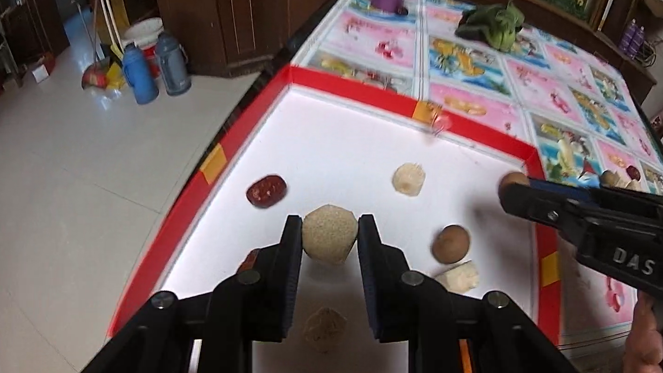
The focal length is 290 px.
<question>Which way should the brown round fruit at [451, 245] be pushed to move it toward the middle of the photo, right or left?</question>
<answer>left</answer>
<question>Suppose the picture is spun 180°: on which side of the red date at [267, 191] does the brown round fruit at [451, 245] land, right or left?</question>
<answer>left</answer>
